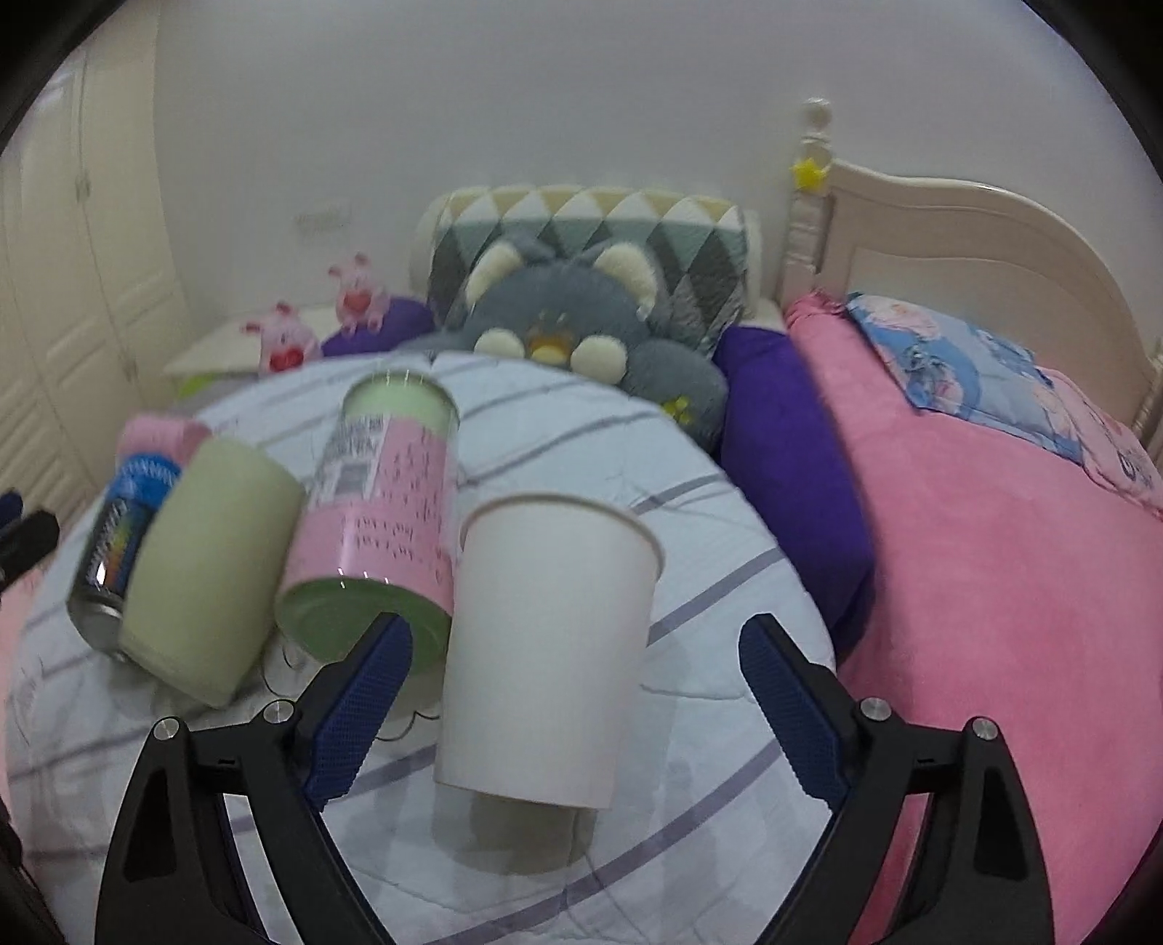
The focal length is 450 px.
Prompt: Width of the white paper cup @ 559,576 please. I need it in meters.
Response: 0.055 metres

Prompt: Find the distance between the striped cloth and the camera. I need it in meters.
Response: 0.113 metres

Prompt: distance camera the white paper cup @ 559,576
I need it in meters.
Response: 0.121 metres

